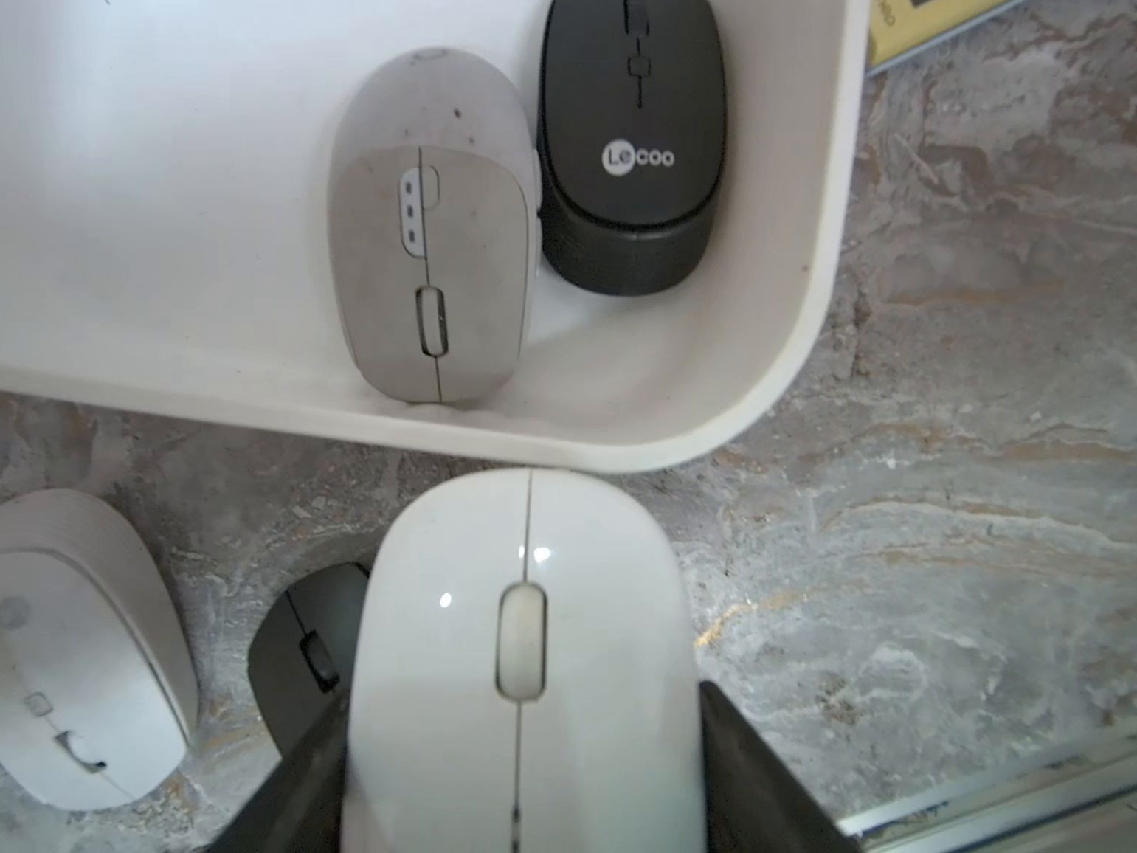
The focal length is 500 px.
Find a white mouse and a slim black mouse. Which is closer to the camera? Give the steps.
White mouse: pixel (524, 697), depth ~ 7.0 cm
Slim black mouse: pixel (633, 57), depth ~ 14.3 cm
Comparison: 7.0 < 14.3
Answer: white mouse
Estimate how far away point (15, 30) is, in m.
0.153
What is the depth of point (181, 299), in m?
0.168
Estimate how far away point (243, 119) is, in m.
0.168
